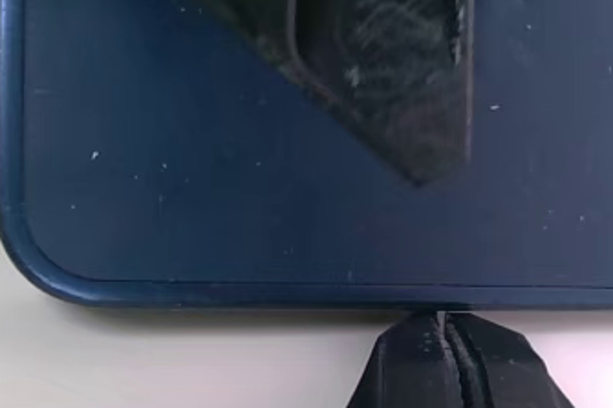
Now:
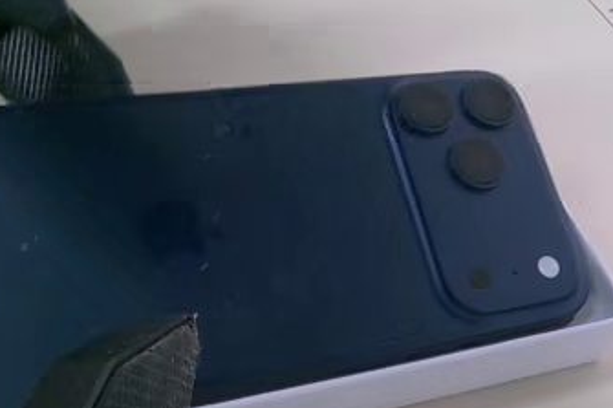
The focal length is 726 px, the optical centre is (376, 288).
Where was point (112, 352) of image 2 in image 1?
on the gripper
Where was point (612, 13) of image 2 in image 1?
out of view
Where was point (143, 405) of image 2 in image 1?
on the gripper
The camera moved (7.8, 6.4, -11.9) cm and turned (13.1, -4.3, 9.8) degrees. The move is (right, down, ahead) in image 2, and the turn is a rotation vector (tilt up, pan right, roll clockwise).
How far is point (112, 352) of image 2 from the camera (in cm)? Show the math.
Same point in image 1: it moves with the camera, so can't triangulate
Depth ~ 8.0 cm
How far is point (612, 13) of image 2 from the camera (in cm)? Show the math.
Same point in image 1: out of view, so can't triangulate
Depth ~ 32.1 cm
